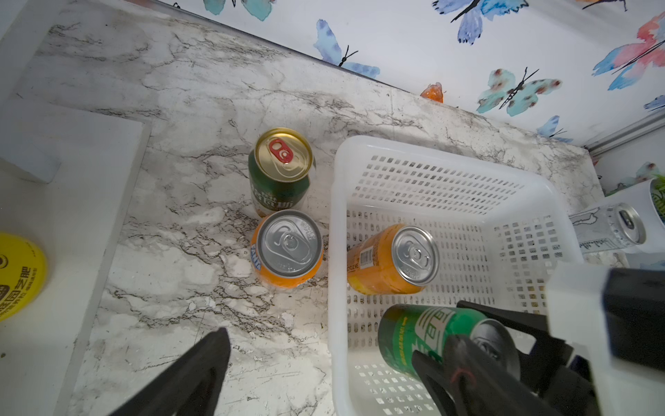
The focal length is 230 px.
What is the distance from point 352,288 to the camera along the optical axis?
0.962 ft

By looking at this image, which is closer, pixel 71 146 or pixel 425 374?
pixel 425 374

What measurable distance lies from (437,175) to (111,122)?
403 millimetres

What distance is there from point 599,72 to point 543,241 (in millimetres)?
373

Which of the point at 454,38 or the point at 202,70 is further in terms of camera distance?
the point at 454,38

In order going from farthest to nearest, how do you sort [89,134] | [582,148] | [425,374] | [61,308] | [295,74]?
[582,148] → [295,74] → [89,134] → [61,308] → [425,374]

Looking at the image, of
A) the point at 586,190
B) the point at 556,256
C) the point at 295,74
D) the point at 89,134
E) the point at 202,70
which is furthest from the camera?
the point at 586,190

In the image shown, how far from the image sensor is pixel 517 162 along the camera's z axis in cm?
50.9

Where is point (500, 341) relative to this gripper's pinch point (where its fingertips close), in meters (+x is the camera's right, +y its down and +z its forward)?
(0.110, 0.030, 0.060)

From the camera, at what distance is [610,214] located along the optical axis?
0.994 feet

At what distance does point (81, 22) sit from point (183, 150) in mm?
215

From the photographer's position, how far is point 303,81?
15.57 inches

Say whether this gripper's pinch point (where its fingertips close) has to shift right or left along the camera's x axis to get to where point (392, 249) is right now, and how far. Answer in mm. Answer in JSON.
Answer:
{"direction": "right", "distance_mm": 52}

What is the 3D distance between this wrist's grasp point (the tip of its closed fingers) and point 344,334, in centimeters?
10.7

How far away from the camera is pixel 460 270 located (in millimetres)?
373

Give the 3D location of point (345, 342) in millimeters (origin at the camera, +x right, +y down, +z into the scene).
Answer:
(8, 101, 192)

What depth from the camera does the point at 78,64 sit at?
0.294 metres

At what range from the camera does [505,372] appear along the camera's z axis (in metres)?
0.071

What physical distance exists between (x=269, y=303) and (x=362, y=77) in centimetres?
39.9

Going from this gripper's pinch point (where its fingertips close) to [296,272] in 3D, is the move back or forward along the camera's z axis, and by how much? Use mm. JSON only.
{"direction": "forward", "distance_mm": 92}

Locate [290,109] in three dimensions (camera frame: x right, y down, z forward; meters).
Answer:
(-0.072, -0.152, 0.370)

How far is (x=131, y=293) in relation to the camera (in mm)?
241

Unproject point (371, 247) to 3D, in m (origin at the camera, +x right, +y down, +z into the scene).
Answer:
(0.037, 0.034, 0.239)

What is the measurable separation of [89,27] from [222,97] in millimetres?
183

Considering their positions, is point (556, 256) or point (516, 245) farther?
point (516, 245)

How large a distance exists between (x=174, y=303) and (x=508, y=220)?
47.2 centimetres

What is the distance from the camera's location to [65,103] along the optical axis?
276 millimetres
